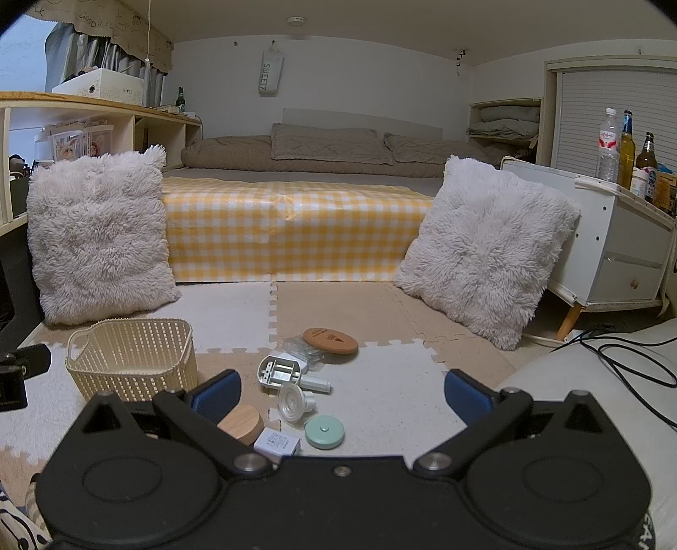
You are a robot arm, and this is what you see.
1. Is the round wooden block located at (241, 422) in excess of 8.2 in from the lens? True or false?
True.
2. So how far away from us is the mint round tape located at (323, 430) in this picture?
~36.8 cm.
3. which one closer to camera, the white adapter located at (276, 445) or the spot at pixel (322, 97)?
The white adapter located at (276, 445).
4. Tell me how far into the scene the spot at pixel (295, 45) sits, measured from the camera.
~160.5 cm.
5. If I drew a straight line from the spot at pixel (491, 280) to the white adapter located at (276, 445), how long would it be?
~49.1 cm.
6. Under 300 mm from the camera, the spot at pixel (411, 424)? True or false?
False.
